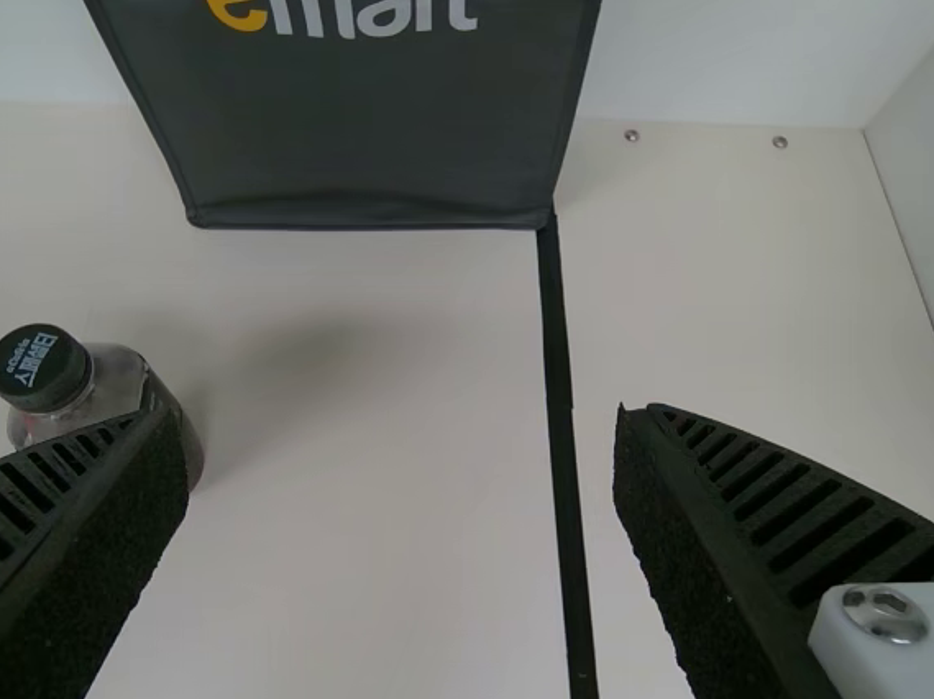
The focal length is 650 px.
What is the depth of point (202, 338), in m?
0.484
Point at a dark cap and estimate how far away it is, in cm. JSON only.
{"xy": [38, 368], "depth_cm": 29.1}
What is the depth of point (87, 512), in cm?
8.5
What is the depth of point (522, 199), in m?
0.514
